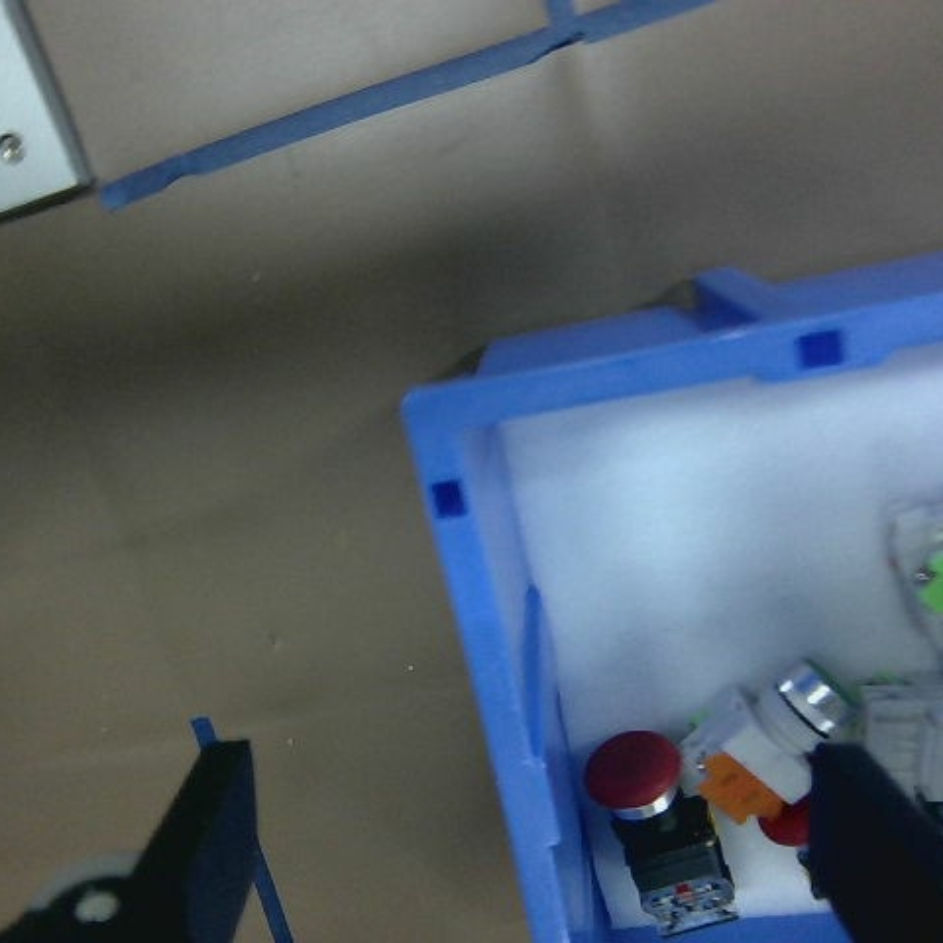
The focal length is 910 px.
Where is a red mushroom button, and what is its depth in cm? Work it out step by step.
Pixel: (633, 773)
Endpoints: (585, 786), (678, 755)
Size in the image = sqrt((678 - 585)^2 + (786 - 755)^2) = 98 px
True size: about 3.9 cm
Depth = focal length * true size / size in the image = 910 * 3.9 / 98 = 36.2 cm
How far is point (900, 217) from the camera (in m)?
0.33
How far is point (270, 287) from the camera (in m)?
0.36
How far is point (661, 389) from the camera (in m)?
0.23
